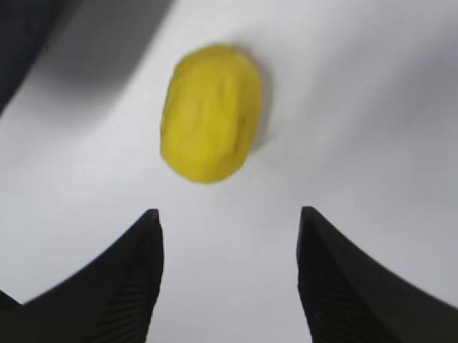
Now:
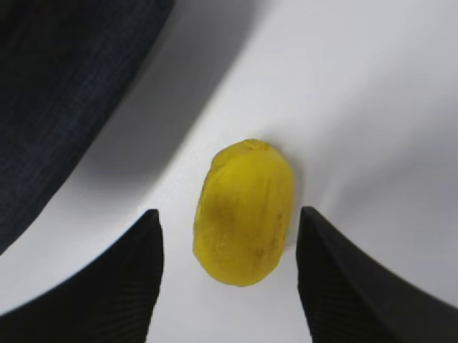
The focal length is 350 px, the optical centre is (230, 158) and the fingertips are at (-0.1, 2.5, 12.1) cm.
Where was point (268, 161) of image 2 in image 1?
[232, 68]
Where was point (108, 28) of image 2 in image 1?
out of view
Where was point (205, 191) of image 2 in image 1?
[166, 101]
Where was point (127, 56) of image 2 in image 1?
out of view
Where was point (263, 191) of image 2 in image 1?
[226, 99]
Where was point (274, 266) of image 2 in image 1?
[240, 165]
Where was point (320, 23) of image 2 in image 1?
out of view
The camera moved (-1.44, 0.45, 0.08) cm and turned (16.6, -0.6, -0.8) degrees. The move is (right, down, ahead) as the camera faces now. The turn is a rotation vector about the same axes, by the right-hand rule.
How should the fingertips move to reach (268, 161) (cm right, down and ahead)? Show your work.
Match in image 1: (232, 68)
Lens distortion: small
Corrected for the turn = (232, 68) rotated by (-16.6, 0.6, 0.8) degrees = (236, 171)
Parallax in x = 236 − 268 = -32 px
Pixels from centre = 236 − 230 = 6 px
Depth = (focal length × move right − pixels from centre × move ahead) / parallax = (350 × (-1.44) − 6 × 0.08) / (-32) = (-504 − 0.48) / (-32) = -504.48 / (-32) = 15.8 cm
Right of the camera = (x − centre x) × depth / focal length = (268 − 230) × 15.8 / 350 = 1.7 cm
Down from the camera = (y − centre y) × depth / focal length = (161 − 158) × 15.8 / 350 = 0.1 cm
From the fingertips = (right, down, depth) − fingertips = (1.7, 0.1, 15.8) − (-0.1, 2.5, 12.1) = (1.8, -2.4, 3.7) cm
Between the fingers? no
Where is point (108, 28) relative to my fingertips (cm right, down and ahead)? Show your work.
Match in image 1: out of view, so can't triangulate
Depth by eye ≈ 14.3 cm
Right of the camera = (x − centre x) × depth / focal length = (108 − 230) × 14.3 / 350 = -5.0 cm
Down from the camera = (y − centre y) × depth / focal length = (28 − 158) × 14.3 / 350 = -5.3 cm
From the fingertips = (right, down, depth) − fingertips = (-5.0, -5.3, 14.3) − (-0.1, 2.5, 12.1) = (-4.9, -7.8, 2.2) cm
Between the fingers? no
